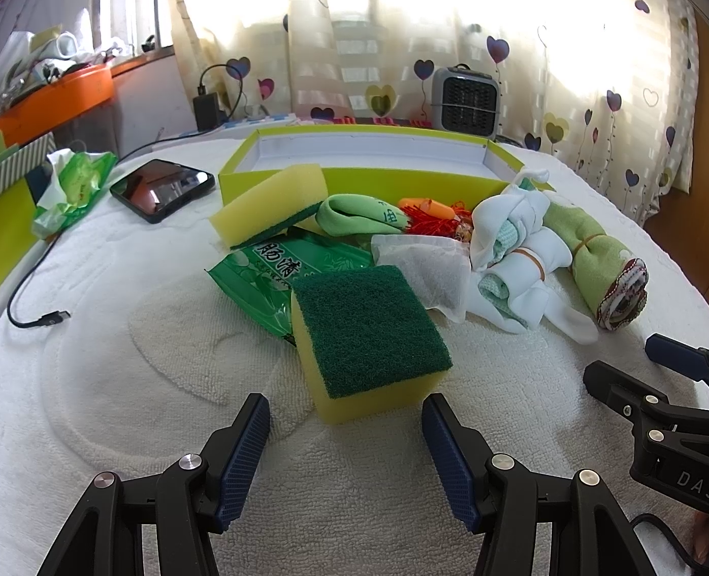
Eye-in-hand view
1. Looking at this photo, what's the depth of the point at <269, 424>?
0.111 m
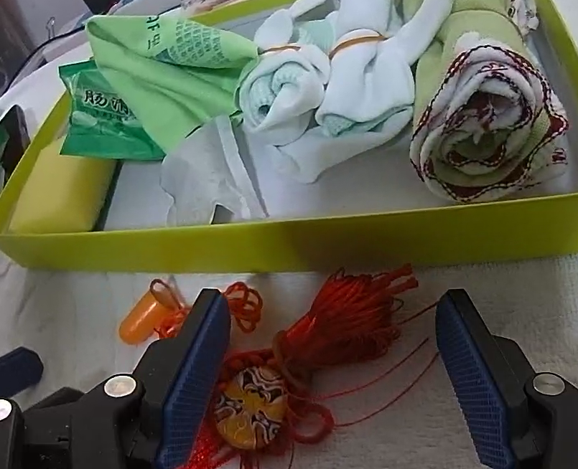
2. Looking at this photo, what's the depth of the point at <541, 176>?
0.119 m
